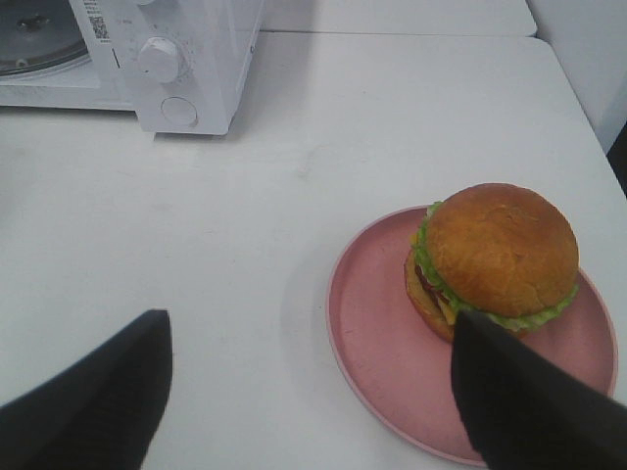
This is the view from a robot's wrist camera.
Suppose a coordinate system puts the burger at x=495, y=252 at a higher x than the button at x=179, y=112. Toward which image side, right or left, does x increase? right
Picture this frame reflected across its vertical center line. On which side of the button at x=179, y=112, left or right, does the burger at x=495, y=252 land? left
